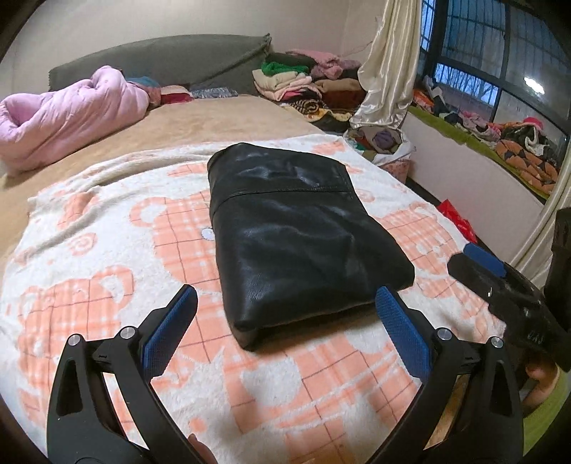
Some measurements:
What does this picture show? It shows robotic grippers over a bed where a dark item is laid out, with heaps of cloth around the room.
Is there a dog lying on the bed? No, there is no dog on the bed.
depth from camera for the spot at <382, 337>
Use inches. No need to be exact. Answer in JSON. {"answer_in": 9}
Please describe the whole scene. A dark, shiny piece of clothing or fabric is spread on a bed with a white and orange patterned cover. Black gripper arms reach in from the left and right, and piles of folded and loose cloth sit behind the bed and on the window ledge. A pink bundle of fabric rests on the left, and light curtains hang by the window.
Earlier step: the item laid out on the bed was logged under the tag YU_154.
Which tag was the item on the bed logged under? It was logged under the tag YU_154.
How far into the scene is the grey headboard at <161, 61>, counting from the camera (inches)? No need to be exact. Answer in JSON. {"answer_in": 48}
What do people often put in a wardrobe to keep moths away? Cedar blocks or lavender
